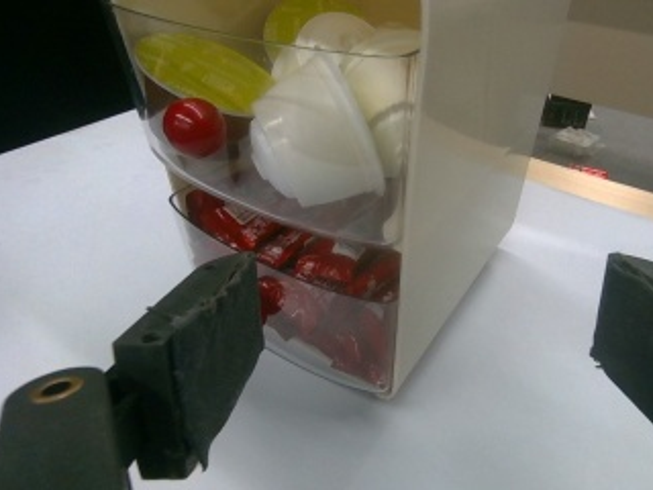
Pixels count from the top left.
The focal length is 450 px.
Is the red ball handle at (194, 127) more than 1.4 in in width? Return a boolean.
false
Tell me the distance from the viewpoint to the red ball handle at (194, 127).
~4.9 in
